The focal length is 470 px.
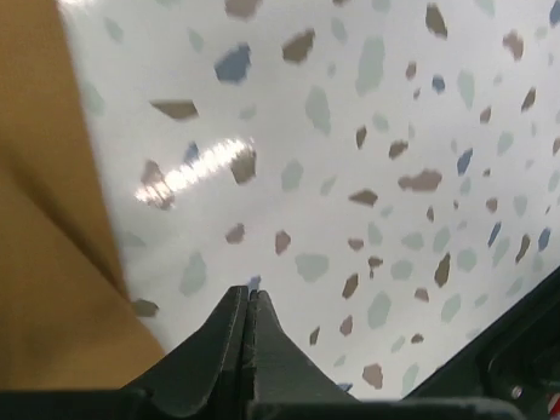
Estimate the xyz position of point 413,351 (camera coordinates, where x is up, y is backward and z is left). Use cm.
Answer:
(-8.6, -28.4, -8.1)

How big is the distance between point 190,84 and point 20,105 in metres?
0.063

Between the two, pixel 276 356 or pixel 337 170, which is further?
pixel 337 170

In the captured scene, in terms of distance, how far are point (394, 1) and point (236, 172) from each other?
11.4 cm

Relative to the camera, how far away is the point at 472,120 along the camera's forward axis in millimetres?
269

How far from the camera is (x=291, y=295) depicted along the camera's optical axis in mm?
234

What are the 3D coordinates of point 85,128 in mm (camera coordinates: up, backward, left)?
(30, -171, 71)

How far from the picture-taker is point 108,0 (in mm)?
169

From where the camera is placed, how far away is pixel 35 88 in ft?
0.528

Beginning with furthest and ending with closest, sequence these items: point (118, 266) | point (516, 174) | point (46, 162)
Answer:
point (516, 174) > point (118, 266) > point (46, 162)

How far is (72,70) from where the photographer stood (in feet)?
0.542

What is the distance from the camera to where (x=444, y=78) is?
0.253m

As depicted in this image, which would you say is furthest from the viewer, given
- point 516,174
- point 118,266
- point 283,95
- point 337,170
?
point 516,174

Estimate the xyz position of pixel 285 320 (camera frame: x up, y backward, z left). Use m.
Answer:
(-0.055, -0.235, -0.003)

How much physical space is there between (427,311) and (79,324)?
0.197m

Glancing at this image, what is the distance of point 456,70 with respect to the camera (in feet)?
0.840

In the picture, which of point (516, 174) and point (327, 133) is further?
point (516, 174)

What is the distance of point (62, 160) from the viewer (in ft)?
0.553

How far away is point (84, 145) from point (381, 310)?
17.8 centimetres

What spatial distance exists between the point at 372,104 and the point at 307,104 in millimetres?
38

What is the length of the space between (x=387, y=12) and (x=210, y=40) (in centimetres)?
9.2

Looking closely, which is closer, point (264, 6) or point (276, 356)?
point (276, 356)

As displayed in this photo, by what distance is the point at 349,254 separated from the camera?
246 mm
